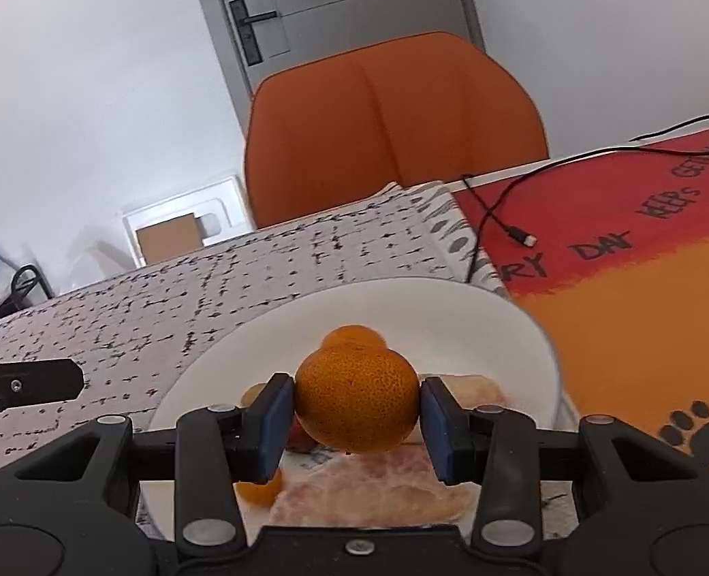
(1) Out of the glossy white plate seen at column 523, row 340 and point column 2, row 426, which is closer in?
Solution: the glossy white plate seen at column 523, row 340
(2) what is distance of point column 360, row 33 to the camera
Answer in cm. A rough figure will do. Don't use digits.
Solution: one hundred fifty-four centimetres
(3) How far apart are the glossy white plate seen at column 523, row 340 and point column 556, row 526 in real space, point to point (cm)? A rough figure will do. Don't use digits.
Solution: nine centimetres
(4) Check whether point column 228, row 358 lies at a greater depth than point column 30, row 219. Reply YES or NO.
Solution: NO
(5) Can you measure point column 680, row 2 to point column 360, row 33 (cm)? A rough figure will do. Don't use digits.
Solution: one hundred fourteen centimetres
